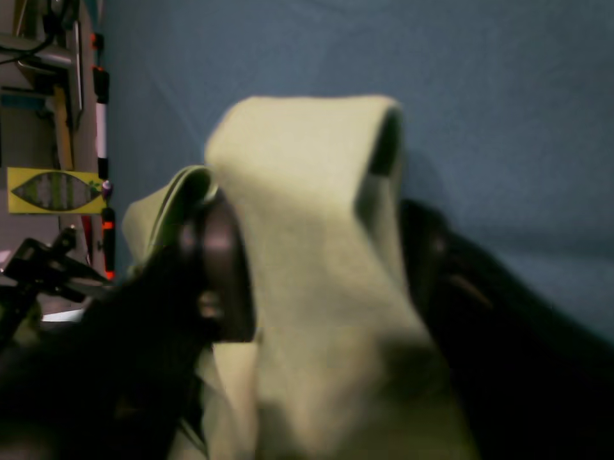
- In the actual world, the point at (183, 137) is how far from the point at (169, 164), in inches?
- 1.8 in
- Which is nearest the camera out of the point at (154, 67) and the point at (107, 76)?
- the point at (154, 67)
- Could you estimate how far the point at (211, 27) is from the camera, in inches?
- 9.6 in
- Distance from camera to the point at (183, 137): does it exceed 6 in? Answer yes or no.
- yes
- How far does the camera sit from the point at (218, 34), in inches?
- 9.2 in
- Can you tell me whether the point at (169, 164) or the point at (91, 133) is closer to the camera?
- the point at (169, 164)
